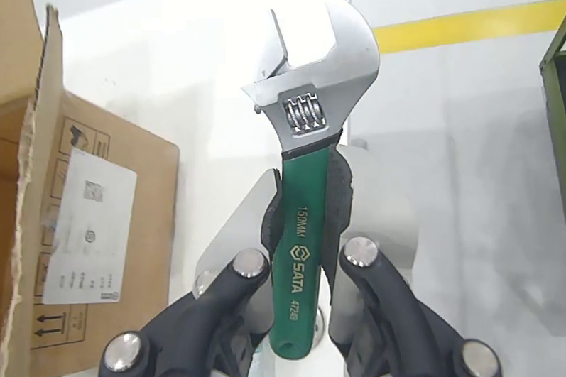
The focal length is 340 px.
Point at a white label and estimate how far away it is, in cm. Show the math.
Pixel: (96, 205)
Opposite edges: (79, 303), (106, 161)
Span in pixels = √((106 - 79)² + (303 - 161)²) = 145 px
Actual span ≈ 12.8 cm
Depth = focal length · actual span / span in pixels = 340 · 12.8 / 145 = 30.0 cm
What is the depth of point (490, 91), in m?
0.924
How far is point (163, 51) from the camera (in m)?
0.480
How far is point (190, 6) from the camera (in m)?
0.483
